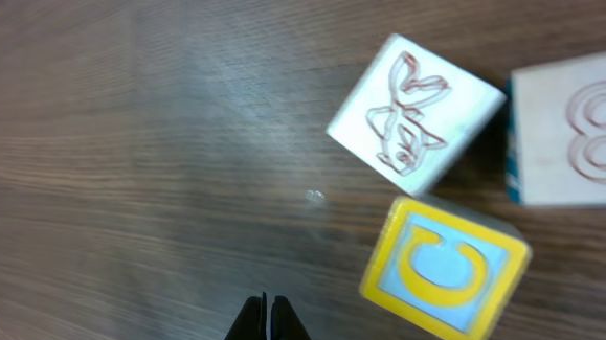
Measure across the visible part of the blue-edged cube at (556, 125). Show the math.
True size ≈ 2.9 cm
Edges: (556, 62), (556, 206)
Size in pixels = 206 − 62 = 144 px
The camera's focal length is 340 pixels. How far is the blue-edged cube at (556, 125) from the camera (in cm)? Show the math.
Depth = focal length × true size / size in pixels = 340 × 2.9 / 144 = 6.8 cm
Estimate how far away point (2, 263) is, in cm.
26.5
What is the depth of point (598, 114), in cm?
6.5
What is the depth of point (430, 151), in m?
0.081
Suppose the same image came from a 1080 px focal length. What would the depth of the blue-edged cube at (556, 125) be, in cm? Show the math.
Depth = focal length × true size / size in pixels = 1080 × 2.9 / 144 = 21.8 cm
